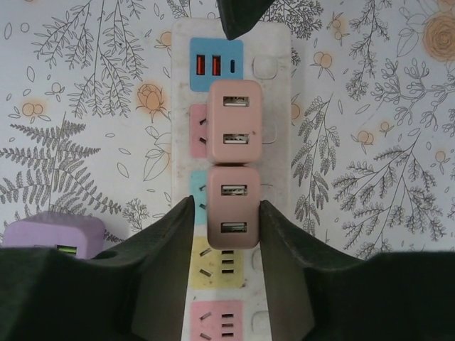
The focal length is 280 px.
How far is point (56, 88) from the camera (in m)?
0.20
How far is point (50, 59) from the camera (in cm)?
19.5
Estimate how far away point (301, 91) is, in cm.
21.5
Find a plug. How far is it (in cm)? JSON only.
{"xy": [232, 185], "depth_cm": 13.4}
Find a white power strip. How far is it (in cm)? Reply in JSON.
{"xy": [267, 42], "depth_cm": 18.1}
